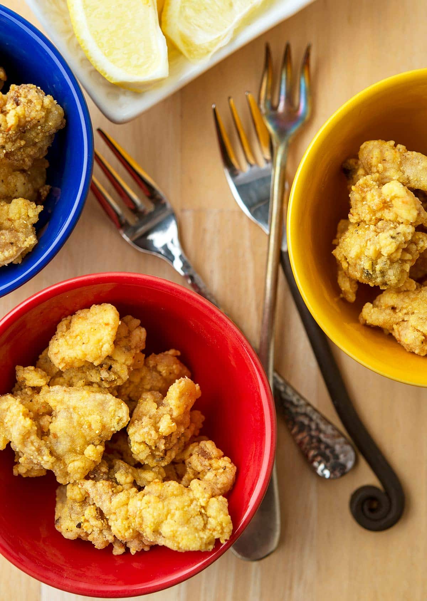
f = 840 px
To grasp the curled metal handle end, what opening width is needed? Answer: 2 centimetres, roughly.
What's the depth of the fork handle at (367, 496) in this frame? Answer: 28 centimetres from the camera.
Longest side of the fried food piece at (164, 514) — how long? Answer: 4 centimetres end to end.
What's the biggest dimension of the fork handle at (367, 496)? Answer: Roughly 10 centimetres.
